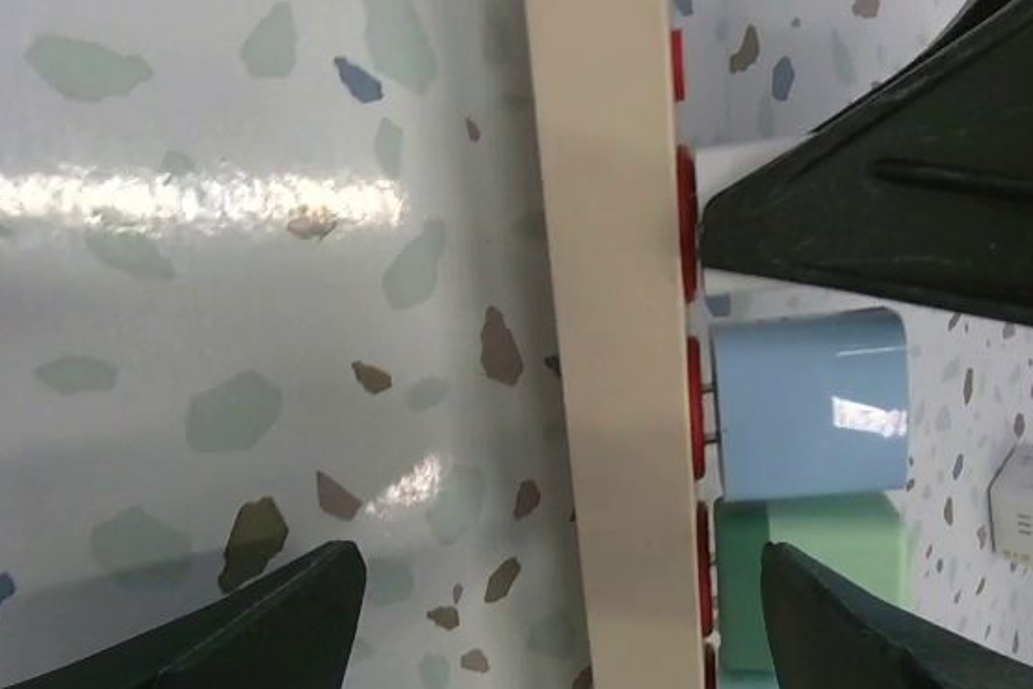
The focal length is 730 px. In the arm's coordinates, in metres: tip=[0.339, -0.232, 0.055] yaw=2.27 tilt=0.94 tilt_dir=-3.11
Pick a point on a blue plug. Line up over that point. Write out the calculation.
Blue plug: pixel (810, 400)
Going straight down, the gripper lands at: (444, 513)
Gap right in the image ≈ 0.050 m
Gap up in the image ≈ 0.032 m
Image right, in the arm's axes = (cos(yaw), sin(yaw)) = (cos(2.27), sin(2.27)) = (-0.644, 0.765)
Image up, in the arm's axes = (-sin(yaw), cos(yaw)) = (-0.765, -0.644)
Move = gap right × image right + gap up × image up = 0.050 × (-0.644, 0.765) + 0.032 × (-0.765, -0.644) = (-0.057, 0.018) m
Target = tip + move = (0.339, -0.232) + (-0.057, 0.018) = (0.282, -0.214) m
Length of the move = √((-0.057)² + 0.018²) = 0.060 m
Lined up before moving (within 0.02 m)? 0.060 ≥ 0.02, so no
